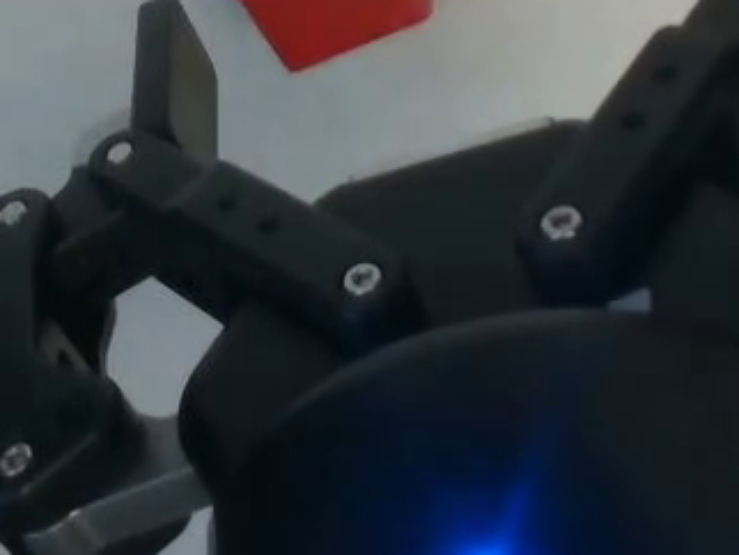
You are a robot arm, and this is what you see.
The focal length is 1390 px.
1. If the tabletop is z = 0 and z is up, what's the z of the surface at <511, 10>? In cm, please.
0.0 centimeters
